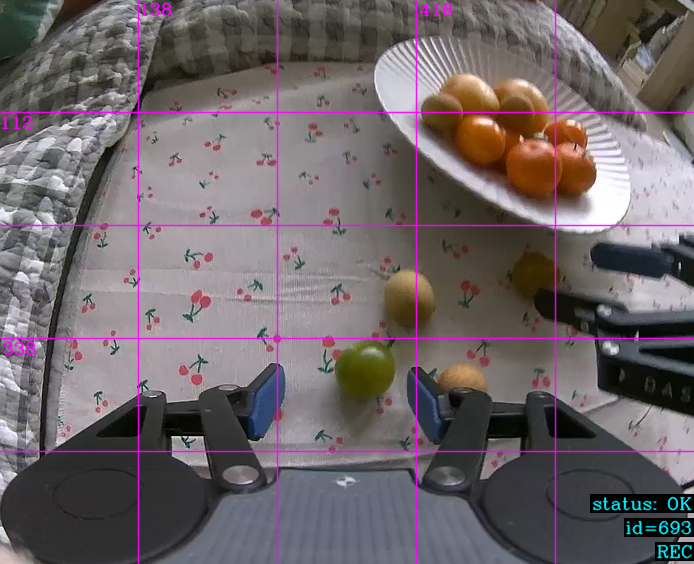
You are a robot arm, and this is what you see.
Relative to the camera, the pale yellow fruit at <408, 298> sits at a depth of 17.0 centimetres.
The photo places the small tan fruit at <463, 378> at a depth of 15.3 centimetres.
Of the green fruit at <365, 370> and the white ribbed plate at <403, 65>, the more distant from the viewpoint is the white ribbed plate.
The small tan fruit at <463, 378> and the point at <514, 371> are 4.7 centimetres apart.
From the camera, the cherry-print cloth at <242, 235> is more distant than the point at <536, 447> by 13.6 centimetres.
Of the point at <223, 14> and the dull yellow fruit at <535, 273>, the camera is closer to the dull yellow fruit at <535, 273>.
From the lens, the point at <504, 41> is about 26.5 centimetres away.
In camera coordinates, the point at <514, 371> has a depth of 17.8 centimetres.
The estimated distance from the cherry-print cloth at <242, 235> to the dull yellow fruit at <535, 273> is 17.2 centimetres.
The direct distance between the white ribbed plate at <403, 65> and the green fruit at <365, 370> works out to 21.9 centimetres.
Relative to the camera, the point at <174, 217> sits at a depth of 19.8 centimetres.
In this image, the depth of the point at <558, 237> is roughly 22.0 centimetres.
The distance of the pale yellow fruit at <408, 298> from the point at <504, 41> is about 29.7 centimetres.
